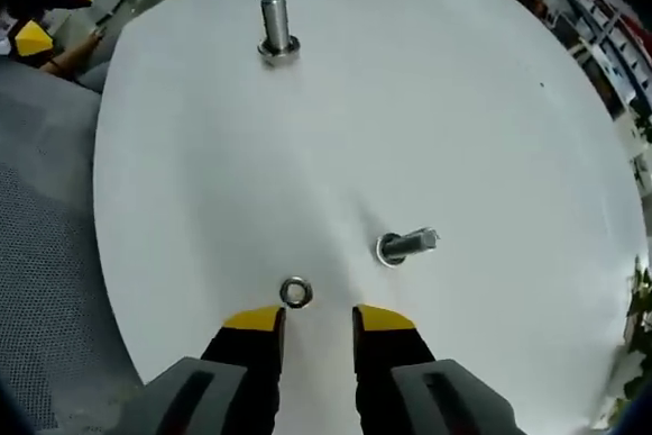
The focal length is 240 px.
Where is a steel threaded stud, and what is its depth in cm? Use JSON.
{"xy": [276, 26], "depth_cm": 14.9}
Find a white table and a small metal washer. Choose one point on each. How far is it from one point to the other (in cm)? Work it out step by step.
White table: pixel (473, 102), depth ≈ 17.6 cm
Small metal washer: pixel (294, 292), depth ≈ 13.6 cm
Difference across the image ≈ 22.7 cm
Depth difference = 17.6 − 13.6 = 4.0 cm
Straight-line distance = √(difference across the image² + depth difference²) = √(22.7² + 4.0²) = 23.0 cm
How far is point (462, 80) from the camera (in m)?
0.184
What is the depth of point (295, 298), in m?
0.135
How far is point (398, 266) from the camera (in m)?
0.139
